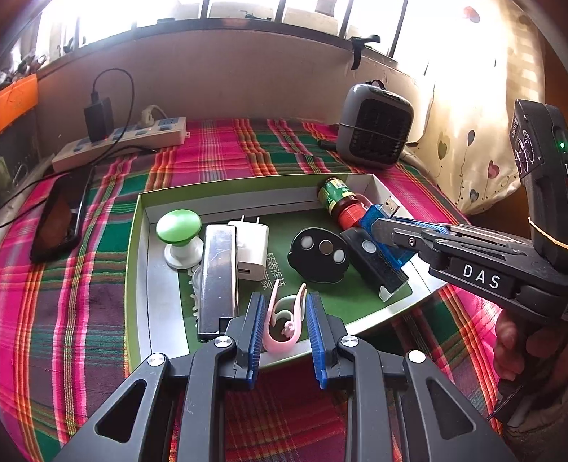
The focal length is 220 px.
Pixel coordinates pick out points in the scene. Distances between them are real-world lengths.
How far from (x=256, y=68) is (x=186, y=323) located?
1.417ft

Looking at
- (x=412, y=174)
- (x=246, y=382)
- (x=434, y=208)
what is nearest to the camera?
(x=246, y=382)

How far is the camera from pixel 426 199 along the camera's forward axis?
31.8cm

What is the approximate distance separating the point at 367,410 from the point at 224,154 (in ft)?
1.001

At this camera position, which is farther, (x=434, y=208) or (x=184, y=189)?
(x=434, y=208)

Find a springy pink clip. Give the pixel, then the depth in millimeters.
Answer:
[285,325], 119 millimeters

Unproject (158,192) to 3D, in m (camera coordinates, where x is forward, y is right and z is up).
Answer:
(0.162, -0.104, 0.033)

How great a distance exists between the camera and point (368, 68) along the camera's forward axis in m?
0.378

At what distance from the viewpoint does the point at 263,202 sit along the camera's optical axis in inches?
8.00

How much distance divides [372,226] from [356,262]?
0.032 metres

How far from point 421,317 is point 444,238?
3.90 inches

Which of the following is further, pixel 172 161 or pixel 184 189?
pixel 172 161

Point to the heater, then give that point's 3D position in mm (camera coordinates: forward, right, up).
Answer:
[374, 124], at (287, 134, 161)

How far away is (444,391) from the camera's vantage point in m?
0.042

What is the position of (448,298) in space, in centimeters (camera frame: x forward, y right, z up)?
(17.6, 17.0, -6.7)

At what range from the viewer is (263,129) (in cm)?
38.5

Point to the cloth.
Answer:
(67, 321)

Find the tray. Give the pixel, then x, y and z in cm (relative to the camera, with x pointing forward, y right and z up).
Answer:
[139, 249], at (13.7, -10.5, -1.2)

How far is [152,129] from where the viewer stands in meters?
0.280

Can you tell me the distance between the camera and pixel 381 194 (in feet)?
0.751

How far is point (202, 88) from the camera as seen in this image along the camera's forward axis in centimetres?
33.9

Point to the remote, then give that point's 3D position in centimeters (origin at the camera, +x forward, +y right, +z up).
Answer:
[320,254], at (16.0, 2.6, -1.7)

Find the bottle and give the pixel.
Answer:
[338,202]
